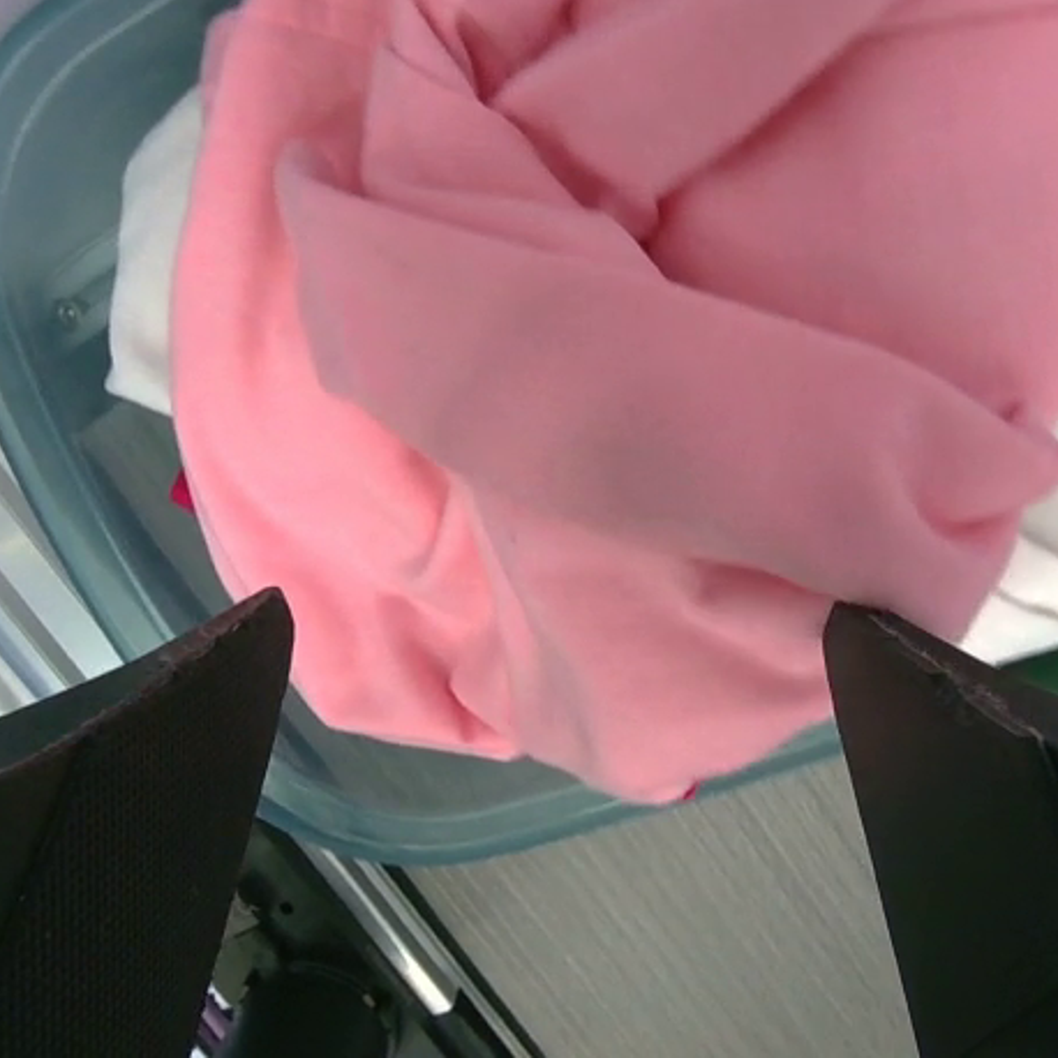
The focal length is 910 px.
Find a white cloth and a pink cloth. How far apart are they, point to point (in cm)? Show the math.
White cloth: at (160, 169), depth ≈ 24.0 cm
Pink cloth: at (643, 306), depth ≈ 14.1 cm
Difference in the image plane ≈ 13.6 cm
Depth difference = 24.0 − 14.1 = 9.9 cm
Distance = √(difference in the image plane² + depth difference²) = √(13.6² + 9.9²) = 16.8 cm
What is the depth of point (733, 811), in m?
0.342
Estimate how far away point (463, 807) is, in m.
0.269
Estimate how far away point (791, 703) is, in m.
0.171
